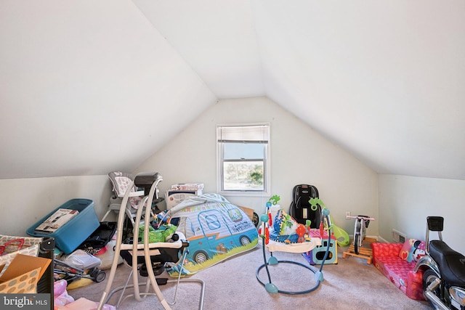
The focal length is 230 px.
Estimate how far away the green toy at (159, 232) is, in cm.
218.4
